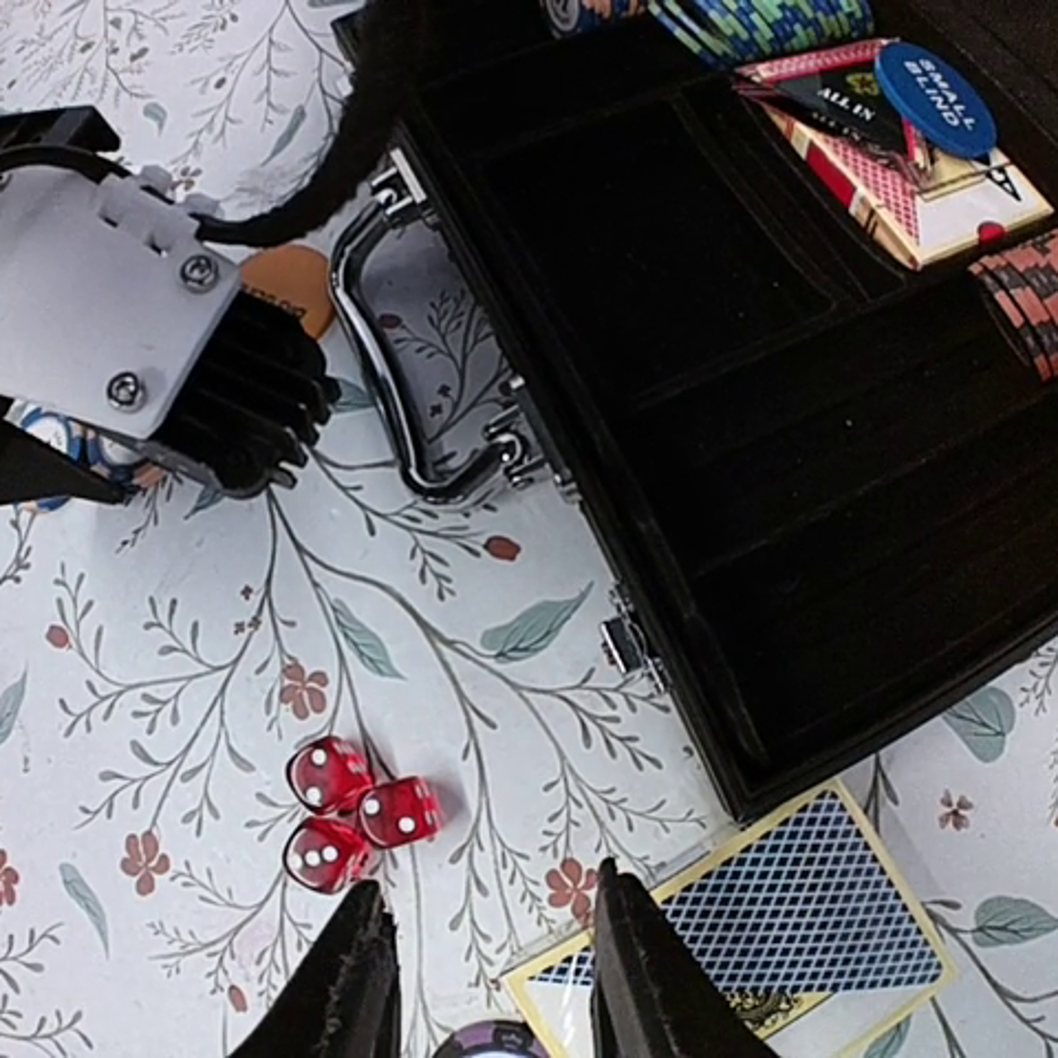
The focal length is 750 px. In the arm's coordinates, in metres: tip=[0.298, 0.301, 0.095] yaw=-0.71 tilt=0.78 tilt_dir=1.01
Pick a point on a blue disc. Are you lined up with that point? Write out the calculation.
Blue disc: pixel (924, 87)
Spot straight below the gripper: (545, 845)
Error right in the image ≈ 0.139 m
Error up in the image ≈ 0.208 m
Image right, in the arm's axes = (cos(yaw), sin(yaw)) = (cos(-0.71), sin(-0.71)) = (0.758, -0.652)
Image up, in the arm's axes = (-sin(yaw), cos(yaw)) = (0.652, 0.758)
Move = error right × image right + error up × image up = 0.139 × (0.758, -0.652) + 0.208 × (0.652, 0.758) = (0.241, 0.067) m
Goal = tip + move = (0.298, 0.301) + (0.241, 0.067) = (0.539, 0.368) m
Distance to move = √(0.241² + 0.067²) = 0.250 m
Lined up (within 0.02 m)? 0.250 ≥ 0.02, so no
